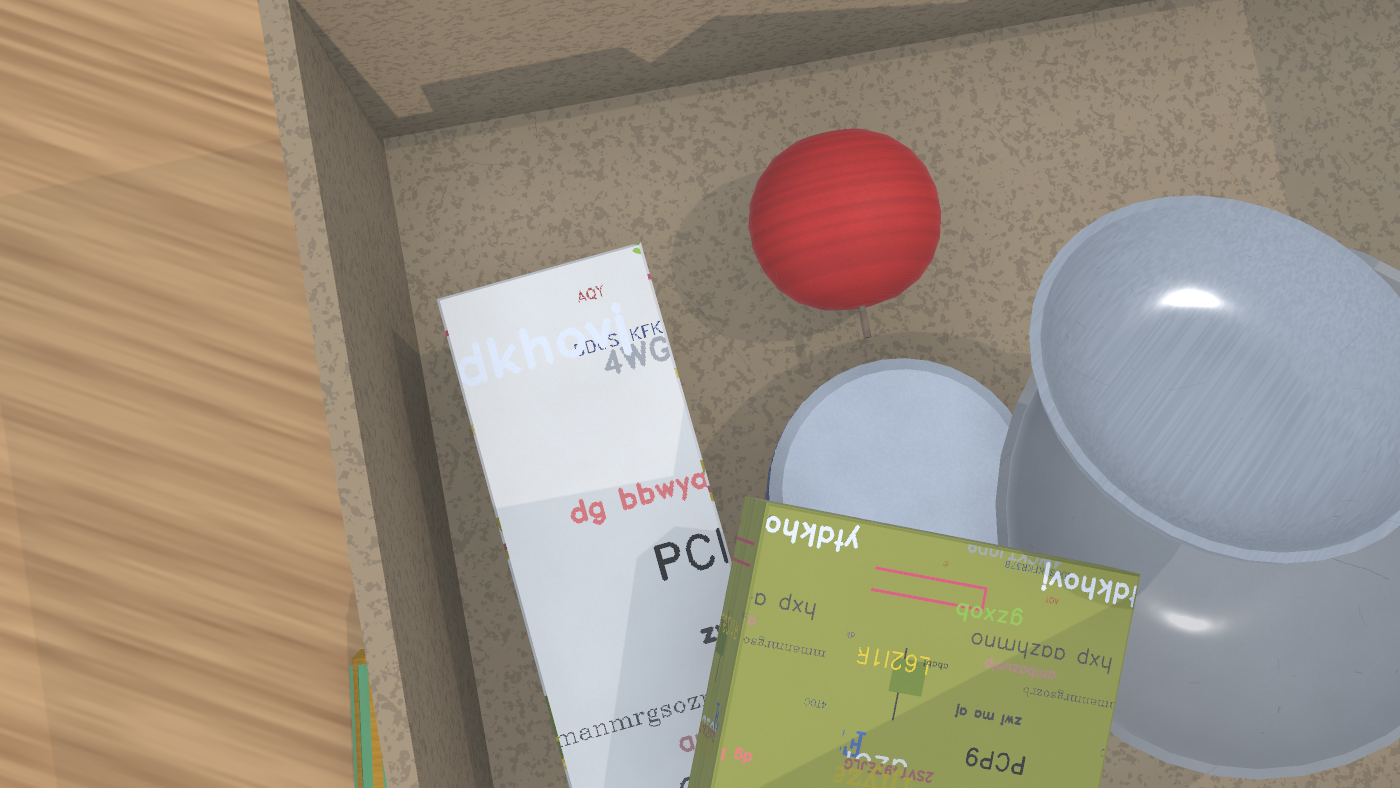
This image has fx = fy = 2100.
Compute the depth of the bowl located at (1225,378) in camera coordinates. [centimeters]
Answer: ~58.1 centimeters.
What's the z-distance of the box located at (598,508) from the camera? [centimeters]
Answer: ~60.0 centimeters.
which of the spot at pixel (561,496) and the spot at pixel (142,591) does the camera see from farther away
Answer: The spot at pixel (142,591).
between the spot at pixel (854,764) and the spot at pixel (436,81) which is further from camera
Answer: The spot at pixel (436,81).
Work out how far the spot at pixel (1024,569) is from the camera's viewpoint. [centimeters]
Answer: ~56.2 centimeters.
